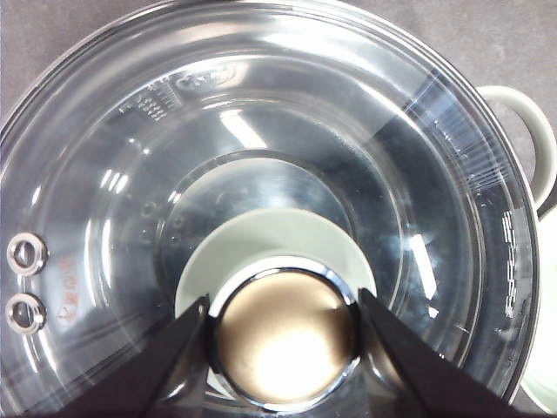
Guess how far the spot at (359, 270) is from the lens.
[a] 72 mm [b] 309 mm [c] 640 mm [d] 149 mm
d
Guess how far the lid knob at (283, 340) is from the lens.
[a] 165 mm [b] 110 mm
b
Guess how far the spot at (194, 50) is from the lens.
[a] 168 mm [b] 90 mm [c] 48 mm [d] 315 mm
a
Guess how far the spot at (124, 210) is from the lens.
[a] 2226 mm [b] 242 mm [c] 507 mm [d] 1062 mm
b
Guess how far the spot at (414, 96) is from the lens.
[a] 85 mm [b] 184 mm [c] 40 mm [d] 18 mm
b
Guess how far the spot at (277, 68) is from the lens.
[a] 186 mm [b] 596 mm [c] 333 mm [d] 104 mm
a
